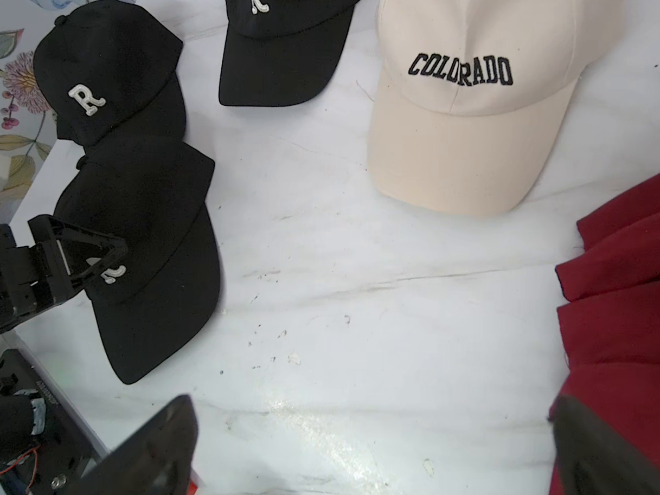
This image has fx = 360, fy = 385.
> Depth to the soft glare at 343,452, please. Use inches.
12.4 inches
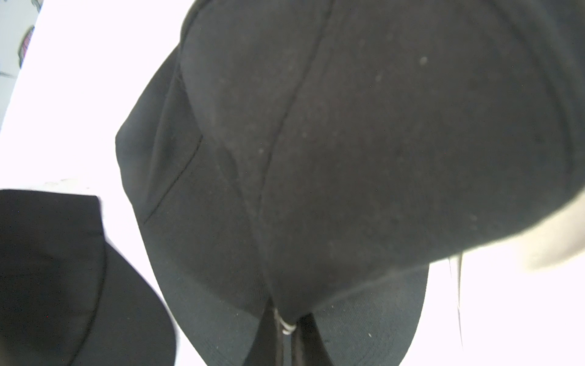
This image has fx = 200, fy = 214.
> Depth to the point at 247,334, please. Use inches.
4.5 inches
